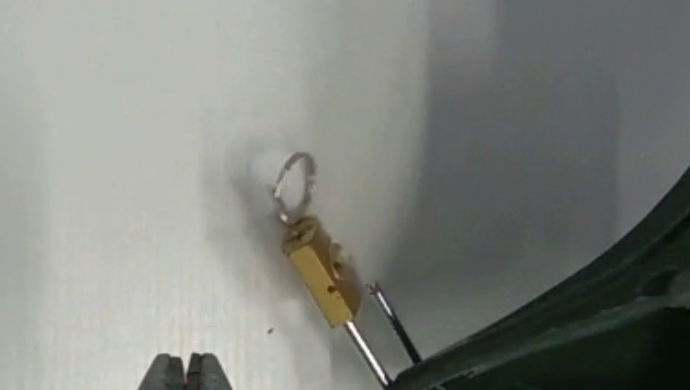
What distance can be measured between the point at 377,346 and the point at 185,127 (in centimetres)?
9.5

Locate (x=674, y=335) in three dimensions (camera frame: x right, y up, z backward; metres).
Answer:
(0.080, -0.036, -0.211)

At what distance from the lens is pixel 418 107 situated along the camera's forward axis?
269mm

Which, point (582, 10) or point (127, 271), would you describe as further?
point (582, 10)

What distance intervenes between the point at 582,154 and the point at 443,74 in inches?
2.38

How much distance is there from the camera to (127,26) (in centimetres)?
23.0

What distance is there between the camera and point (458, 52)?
27.6 centimetres

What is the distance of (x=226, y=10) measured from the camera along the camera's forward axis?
0.24m

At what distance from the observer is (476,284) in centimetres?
27.8

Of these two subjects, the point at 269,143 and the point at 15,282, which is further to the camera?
the point at 269,143

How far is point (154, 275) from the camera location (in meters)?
0.23

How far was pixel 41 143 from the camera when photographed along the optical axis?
21.8 centimetres

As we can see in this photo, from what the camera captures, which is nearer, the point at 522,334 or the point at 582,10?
the point at 522,334

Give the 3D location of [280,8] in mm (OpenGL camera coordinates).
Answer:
(-21, 57, -250)

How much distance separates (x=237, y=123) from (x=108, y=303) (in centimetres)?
6.7

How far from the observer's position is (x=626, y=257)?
0.22m

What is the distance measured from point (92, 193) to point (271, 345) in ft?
0.24

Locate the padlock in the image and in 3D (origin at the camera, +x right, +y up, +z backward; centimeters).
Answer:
[323, 275], at (-0.7, -2.5, -24.2)
